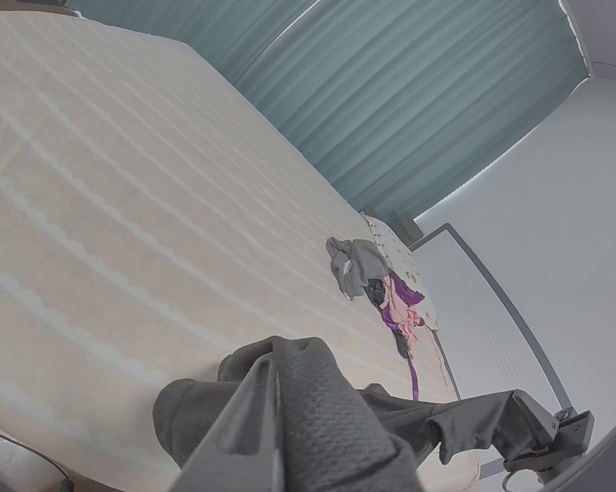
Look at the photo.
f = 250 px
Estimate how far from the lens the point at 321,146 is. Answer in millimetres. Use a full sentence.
The point at 321,146 is at a depth of 1662 millimetres.

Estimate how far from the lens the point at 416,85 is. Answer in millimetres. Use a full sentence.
The point at 416,85 is at a depth of 1402 millimetres.

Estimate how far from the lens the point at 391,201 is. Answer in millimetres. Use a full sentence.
The point at 391,201 is at a depth of 1931 millimetres.

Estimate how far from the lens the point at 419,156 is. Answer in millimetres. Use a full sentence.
The point at 419,156 is at a depth of 1703 millimetres.

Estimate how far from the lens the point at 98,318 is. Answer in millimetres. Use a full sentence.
The point at 98,318 is at a depth of 186 millimetres.

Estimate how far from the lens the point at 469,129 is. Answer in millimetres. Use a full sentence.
The point at 469,129 is at a depth of 1563 millimetres.

